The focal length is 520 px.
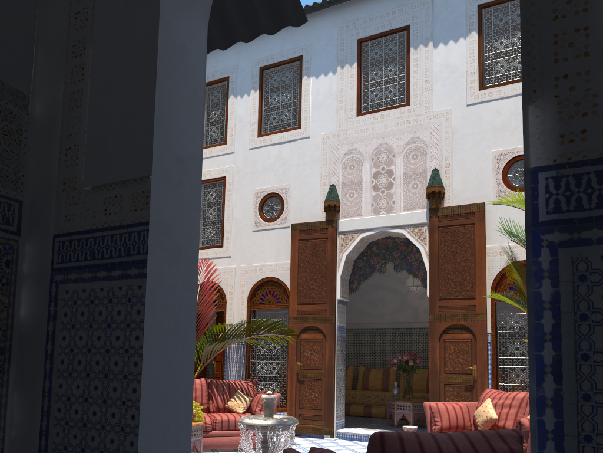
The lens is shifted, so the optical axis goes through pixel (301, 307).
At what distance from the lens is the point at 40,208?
1378 mm

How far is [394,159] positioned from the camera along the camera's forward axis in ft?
19.2

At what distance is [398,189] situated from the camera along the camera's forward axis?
5784 millimetres

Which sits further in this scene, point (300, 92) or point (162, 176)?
point (300, 92)

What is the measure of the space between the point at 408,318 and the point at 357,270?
2077 mm

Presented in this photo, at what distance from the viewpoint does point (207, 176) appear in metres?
7.07

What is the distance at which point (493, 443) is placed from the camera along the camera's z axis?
1.65m

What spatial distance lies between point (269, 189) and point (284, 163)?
0.37 meters

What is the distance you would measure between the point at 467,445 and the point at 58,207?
1367mm

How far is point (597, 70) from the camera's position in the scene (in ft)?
2.55

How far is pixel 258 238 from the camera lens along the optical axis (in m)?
6.60

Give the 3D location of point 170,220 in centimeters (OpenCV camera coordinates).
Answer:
(-26, -17, 102)

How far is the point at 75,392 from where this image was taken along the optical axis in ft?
4.03

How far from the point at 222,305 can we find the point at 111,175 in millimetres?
5590

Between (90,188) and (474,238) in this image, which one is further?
(474,238)

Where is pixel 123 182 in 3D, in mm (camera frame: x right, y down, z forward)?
(-422, -297, 1223)

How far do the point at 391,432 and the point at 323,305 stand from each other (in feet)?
14.5

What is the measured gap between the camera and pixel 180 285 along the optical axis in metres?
1.04

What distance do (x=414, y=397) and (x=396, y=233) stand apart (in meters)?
2.50

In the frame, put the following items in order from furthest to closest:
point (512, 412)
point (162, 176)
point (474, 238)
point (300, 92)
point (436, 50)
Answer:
point (300, 92) → point (436, 50) → point (474, 238) → point (512, 412) → point (162, 176)

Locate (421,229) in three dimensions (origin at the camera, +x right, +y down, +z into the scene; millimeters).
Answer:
(1311, -852, 5614)

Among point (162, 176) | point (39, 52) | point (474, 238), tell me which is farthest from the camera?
point (474, 238)

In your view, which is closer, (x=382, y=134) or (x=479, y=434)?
(x=479, y=434)
